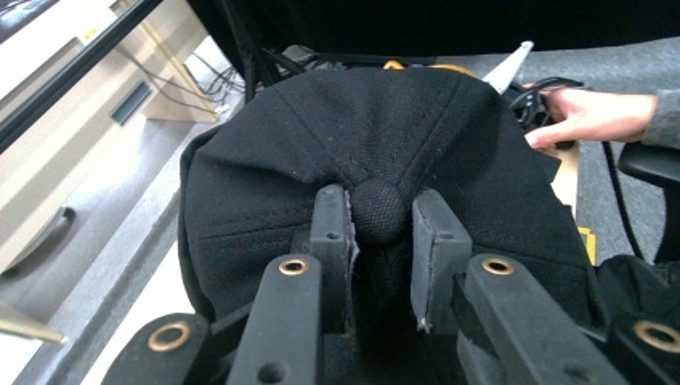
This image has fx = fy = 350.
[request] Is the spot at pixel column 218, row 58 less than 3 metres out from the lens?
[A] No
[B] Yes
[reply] [B]
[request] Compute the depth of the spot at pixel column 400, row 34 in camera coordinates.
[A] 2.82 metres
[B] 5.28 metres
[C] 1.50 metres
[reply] [C]
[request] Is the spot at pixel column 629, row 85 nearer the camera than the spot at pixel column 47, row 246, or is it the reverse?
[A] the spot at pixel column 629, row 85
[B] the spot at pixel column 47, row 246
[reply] [A]
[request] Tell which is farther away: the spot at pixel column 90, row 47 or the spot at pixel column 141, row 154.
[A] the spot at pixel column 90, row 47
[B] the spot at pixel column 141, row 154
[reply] [B]
